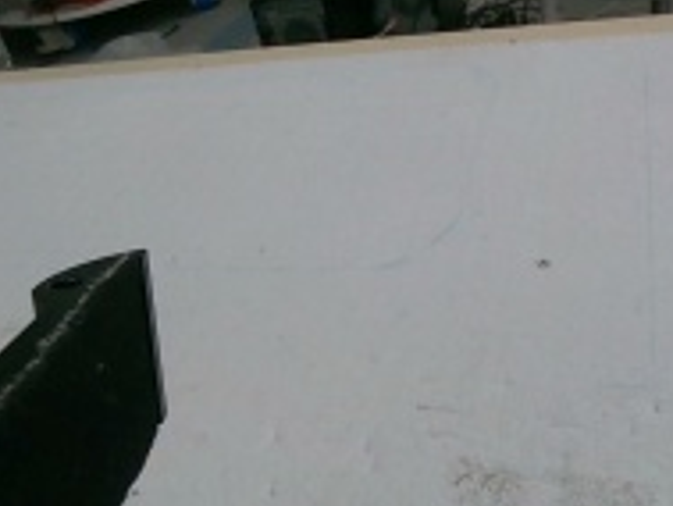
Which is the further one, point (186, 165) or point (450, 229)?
point (186, 165)

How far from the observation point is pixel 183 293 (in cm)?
29.5

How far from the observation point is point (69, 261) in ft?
1.095

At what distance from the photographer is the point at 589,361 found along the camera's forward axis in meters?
0.220

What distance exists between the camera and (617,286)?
0.797 feet

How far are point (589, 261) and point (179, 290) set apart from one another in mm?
150

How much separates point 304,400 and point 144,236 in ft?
0.444

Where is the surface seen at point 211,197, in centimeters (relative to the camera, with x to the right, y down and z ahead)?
(-5.5, -2.5, 35.0)

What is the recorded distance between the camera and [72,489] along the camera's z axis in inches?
3.11

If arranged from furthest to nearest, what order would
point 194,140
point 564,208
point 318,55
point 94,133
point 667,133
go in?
1. point 318,55
2. point 94,133
3. point 194,140
4. point 667,133
5. point 564,208

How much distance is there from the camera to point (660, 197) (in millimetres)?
277

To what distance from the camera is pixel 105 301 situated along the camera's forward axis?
0.089 meters

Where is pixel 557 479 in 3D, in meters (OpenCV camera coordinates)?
(0.056, 0.057, 0.191)

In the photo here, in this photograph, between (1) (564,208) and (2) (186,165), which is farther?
(2) (186,165)

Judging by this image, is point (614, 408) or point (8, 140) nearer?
point (614, 408)

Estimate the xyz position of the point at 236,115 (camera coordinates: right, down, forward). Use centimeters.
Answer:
(-5.2, -7.3, 41.8)

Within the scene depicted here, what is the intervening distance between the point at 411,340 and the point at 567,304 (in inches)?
2.01

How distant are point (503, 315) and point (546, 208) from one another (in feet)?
0.201

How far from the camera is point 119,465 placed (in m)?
0.089

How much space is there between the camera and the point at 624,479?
0.611 feet

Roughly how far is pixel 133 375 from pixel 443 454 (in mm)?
130

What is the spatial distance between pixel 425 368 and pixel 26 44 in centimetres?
301.3

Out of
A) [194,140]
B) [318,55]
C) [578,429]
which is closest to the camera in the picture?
[578,429]
